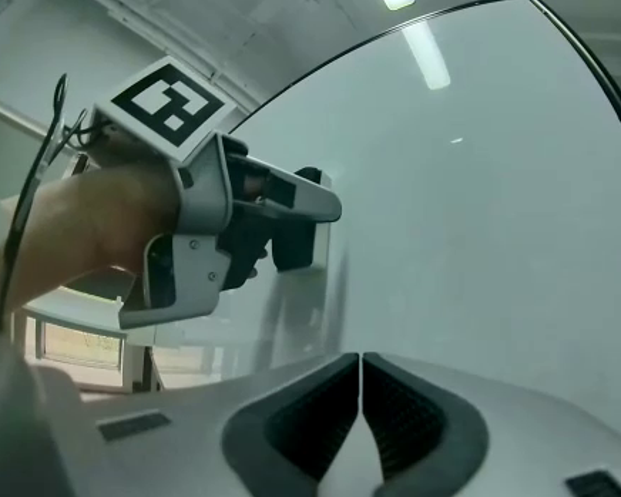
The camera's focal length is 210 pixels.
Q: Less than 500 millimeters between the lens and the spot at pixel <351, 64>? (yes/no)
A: yes
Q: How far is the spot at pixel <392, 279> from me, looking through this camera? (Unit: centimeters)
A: about 15.9 centimeters
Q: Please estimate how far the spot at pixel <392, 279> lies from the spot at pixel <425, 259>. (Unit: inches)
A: about 1.2 inches
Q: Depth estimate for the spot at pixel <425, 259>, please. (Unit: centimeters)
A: about 14.5 centimeters
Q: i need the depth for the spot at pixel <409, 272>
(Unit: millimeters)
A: about 151 millimeters
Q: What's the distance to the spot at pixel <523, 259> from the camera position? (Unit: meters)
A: about 0.095 meters
